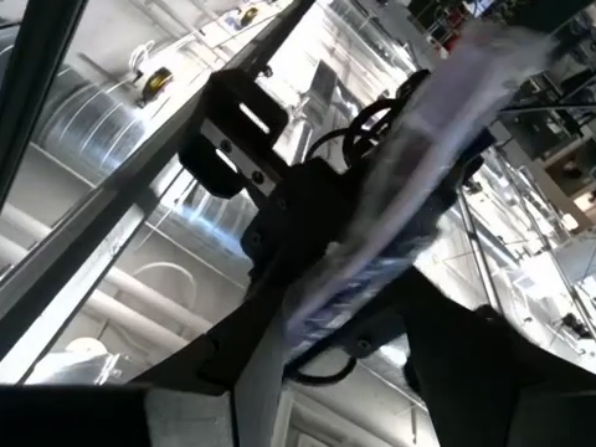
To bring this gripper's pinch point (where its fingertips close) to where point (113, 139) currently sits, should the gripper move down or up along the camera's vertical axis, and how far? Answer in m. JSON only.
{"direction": "up", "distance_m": 0.529}

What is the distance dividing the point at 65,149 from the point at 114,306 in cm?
100.6

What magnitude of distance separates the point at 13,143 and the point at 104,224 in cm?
113.6

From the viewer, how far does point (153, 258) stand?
2426 millimetres

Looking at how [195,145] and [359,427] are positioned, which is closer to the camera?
[195,145]

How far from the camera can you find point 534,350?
0.06 metres

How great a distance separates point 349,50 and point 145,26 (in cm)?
244.5

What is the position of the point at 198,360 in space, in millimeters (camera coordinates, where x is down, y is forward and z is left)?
(21, 62, 15)

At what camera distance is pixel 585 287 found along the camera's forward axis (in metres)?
3.64

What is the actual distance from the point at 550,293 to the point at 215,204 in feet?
11.46

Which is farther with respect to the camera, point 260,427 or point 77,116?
point 77,116

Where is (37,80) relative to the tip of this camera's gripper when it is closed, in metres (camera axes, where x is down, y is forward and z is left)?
(-0.187, 0.369, 0.317)

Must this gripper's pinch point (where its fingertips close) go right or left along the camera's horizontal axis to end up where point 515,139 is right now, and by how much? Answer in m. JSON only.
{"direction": "right", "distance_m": 2.835}

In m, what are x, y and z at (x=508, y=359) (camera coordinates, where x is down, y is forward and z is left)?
(0.021, 0.061, -0.033)

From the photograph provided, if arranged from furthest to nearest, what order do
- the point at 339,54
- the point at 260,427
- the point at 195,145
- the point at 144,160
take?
the point at 339,54
the point at 144,160
the point at 195,145
the point at 260,427

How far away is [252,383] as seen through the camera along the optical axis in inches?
2.45

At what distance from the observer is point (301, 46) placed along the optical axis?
16.556ft

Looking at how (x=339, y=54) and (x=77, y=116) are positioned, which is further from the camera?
(x=339, y=54)

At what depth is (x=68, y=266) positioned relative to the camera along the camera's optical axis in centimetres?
142.9

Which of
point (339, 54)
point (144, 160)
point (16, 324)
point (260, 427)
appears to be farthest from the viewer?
point (339, 54)

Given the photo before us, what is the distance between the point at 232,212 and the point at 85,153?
93.9 centimetres

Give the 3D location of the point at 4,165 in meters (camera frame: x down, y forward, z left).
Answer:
(-0.081, 0.574, 0.410)

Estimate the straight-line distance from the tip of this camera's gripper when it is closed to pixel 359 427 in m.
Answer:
2.80

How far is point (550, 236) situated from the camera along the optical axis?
14.793 ft

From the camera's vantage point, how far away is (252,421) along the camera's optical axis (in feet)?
0.20

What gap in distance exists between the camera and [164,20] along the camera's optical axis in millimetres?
4122

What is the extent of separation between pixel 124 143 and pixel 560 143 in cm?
477.5
